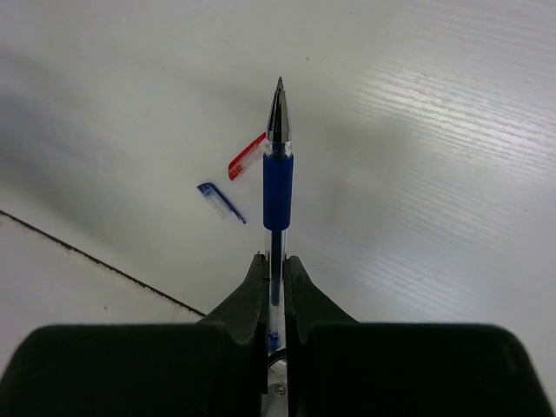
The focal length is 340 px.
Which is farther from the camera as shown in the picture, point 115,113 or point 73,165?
point 73,165

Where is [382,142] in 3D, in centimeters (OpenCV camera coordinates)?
(6.9, -4.9, 23.9)

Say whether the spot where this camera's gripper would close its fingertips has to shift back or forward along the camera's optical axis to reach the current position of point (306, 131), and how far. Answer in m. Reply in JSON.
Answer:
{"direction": "forward", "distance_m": 0.104}

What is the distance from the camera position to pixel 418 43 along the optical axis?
218 millimetres

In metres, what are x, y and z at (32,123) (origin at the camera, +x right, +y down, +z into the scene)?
(-0.245, -0.087, 0.329)

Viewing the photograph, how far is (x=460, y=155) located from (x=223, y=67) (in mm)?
183

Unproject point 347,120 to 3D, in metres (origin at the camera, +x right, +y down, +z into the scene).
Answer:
(0.044, -0.066, 0.242)

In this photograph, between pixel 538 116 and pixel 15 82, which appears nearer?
pixel 538 116

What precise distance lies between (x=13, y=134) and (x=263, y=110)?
26.8cm

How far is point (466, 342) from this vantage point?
3.4 cm

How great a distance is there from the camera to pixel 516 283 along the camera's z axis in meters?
0.234

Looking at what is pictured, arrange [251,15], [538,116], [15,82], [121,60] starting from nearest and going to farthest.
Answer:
[538,116] < [251,15] < [121,60] < [15,82]

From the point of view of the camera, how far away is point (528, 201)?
0.221 metres

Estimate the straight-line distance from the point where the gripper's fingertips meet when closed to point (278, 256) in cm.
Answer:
1.4

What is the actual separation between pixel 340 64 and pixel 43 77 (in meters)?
0.273

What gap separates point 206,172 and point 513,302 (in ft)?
0.823

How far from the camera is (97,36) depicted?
0.285m

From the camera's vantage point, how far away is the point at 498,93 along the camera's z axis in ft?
0.695

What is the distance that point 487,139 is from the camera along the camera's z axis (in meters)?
0.219

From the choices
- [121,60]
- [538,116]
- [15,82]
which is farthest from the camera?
[15,82]

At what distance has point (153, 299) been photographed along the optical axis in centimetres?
32.9

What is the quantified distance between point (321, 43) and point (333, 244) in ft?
0.480

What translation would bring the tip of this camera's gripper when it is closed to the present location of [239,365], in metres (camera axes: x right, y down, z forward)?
(-0.003, -0.002, -0.104)

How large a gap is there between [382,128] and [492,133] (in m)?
0.069

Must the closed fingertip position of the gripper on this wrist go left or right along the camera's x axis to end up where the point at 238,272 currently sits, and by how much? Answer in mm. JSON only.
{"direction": "left", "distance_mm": 37}

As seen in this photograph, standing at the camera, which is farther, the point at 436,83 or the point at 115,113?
the point at 115,113

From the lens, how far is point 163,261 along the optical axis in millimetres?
320
